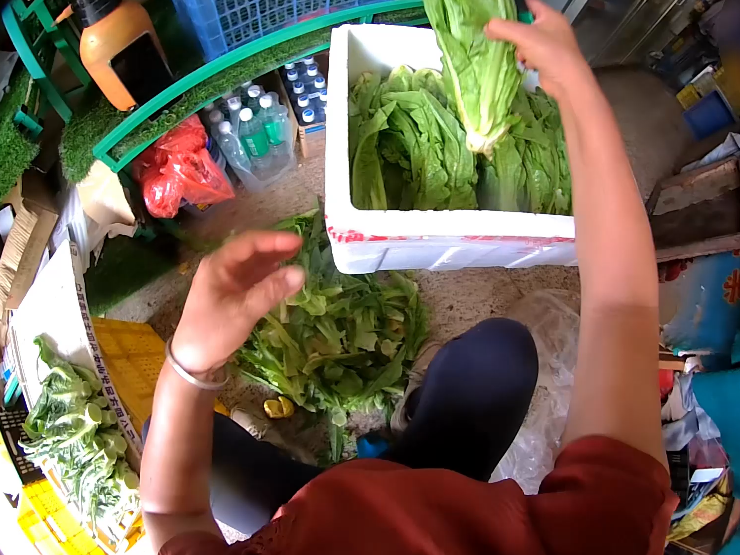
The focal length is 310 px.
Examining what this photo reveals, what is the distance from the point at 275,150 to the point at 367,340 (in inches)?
24.08

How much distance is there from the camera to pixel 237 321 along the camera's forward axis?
201 mm

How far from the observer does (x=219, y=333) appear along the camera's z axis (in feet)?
0.641

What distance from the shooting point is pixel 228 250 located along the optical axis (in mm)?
215

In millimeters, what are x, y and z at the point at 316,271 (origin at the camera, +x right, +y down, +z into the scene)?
(-123, -14, 694)

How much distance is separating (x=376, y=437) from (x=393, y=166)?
0.623m

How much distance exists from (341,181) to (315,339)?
1.294ft

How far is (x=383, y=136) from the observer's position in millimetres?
466

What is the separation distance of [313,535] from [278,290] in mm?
219

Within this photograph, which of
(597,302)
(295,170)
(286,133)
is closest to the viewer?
(597,302)

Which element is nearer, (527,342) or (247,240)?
(247,240)

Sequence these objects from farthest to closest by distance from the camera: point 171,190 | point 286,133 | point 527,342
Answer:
point 286,133, point 171,190, point 527,342

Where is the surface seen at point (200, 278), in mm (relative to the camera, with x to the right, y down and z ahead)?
(-128, 0, 204)

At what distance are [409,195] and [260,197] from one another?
1.690 ft

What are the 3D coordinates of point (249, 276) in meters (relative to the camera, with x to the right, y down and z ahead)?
(-0.109, -0.001, 0.260)

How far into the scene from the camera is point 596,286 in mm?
222

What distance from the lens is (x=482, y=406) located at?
1.152 feet

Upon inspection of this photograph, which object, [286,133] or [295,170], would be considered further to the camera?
[295,170]

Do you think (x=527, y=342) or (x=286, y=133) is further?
(x=286, y=133)

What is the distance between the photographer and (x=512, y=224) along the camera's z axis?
34.8 centimetres

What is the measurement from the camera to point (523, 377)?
1.150 feet

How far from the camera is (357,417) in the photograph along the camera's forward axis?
2.339 feet

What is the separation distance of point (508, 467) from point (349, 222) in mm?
750
